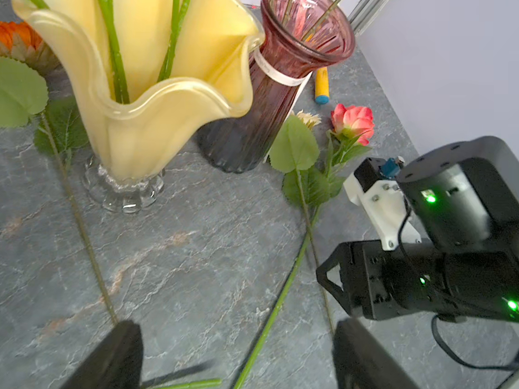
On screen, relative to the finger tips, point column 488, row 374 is lower.
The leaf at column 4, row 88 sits 358mm from the gripper's fingertips.
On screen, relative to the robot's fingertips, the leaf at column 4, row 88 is higher.
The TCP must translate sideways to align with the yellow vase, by 13mm left.
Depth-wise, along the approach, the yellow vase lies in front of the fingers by 189mm.
